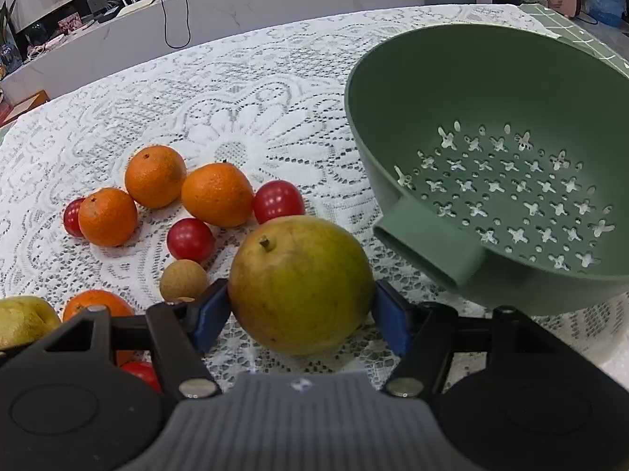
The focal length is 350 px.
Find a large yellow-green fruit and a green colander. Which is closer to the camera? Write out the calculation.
Large yellow-green fruit: pixel (301, 275), depth: about 12.3 cm
Green colander: pixel (526, 176), depth: about 21.3 cm
Compare the depths: 12.3 < 21.3
Closer to the camera: large yellow-green fruit
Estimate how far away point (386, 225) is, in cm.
10.6
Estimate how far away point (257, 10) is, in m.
1.463
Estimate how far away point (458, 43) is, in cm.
20.8
